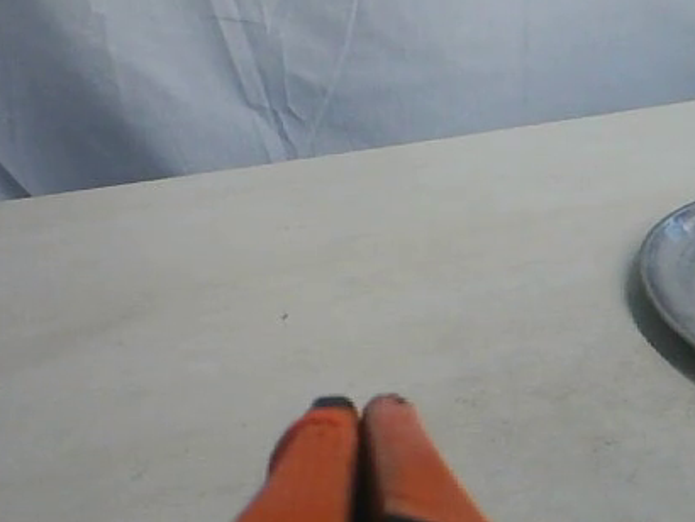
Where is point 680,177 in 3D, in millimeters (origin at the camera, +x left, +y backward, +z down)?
(-244, -610, -62)

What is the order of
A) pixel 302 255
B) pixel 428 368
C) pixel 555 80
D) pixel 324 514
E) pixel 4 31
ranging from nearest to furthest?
1. pixel 324 514
2. pixel 428 368
3. pixel 302 255
4. pixel 4 31
5. pixel 555 80

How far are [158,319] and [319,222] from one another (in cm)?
14.3

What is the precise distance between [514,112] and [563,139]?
0.172 metres

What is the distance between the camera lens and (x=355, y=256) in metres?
0.540

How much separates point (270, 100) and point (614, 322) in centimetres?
45.1

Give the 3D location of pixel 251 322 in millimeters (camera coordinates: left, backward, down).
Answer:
(55, -484, 36)

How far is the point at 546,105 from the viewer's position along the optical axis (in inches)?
33.45

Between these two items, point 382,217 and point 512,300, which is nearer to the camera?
point 512,300

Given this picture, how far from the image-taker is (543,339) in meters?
0.449

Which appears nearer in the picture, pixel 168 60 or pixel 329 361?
pixel 329 361

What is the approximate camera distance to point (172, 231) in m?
0.595

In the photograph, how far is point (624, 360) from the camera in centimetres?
43.0

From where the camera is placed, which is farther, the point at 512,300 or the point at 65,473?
the point at 512,300

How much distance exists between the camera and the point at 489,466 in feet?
1.221

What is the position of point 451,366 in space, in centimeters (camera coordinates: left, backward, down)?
(-5.4, -43.5, 5.5)

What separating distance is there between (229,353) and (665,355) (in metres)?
0.230

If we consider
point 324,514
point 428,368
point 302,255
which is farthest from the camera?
point 302,255

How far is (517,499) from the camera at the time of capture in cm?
35.6

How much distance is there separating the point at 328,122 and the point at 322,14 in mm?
107

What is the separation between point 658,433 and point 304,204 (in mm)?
315

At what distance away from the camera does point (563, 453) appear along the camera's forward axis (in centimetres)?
37.7

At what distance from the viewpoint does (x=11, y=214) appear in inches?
25.10
